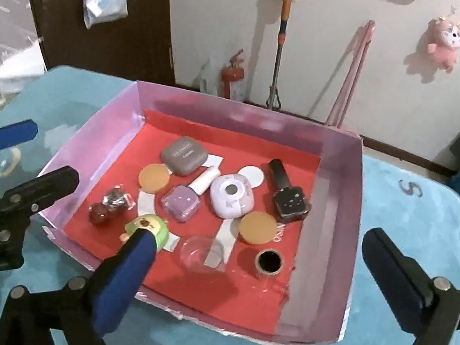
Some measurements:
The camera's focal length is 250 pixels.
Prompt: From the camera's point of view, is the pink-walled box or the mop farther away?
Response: The mop.

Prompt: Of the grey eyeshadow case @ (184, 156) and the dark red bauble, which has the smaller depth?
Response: The dark red bauble.

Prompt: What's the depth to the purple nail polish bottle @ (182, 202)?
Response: 25.2 centimetres.

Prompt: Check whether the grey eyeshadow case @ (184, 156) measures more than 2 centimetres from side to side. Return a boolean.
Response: True

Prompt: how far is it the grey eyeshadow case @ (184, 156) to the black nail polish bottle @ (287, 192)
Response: 13.0 centimetres.

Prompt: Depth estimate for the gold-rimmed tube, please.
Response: 21.5 centimetres.

